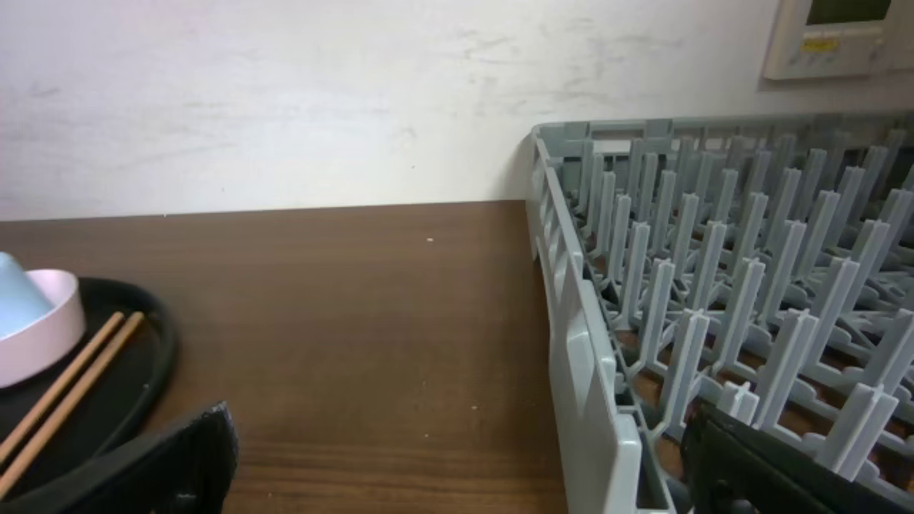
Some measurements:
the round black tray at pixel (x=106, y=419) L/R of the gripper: Left.
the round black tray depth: 32.1 centimetres.
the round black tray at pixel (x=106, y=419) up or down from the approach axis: Down.
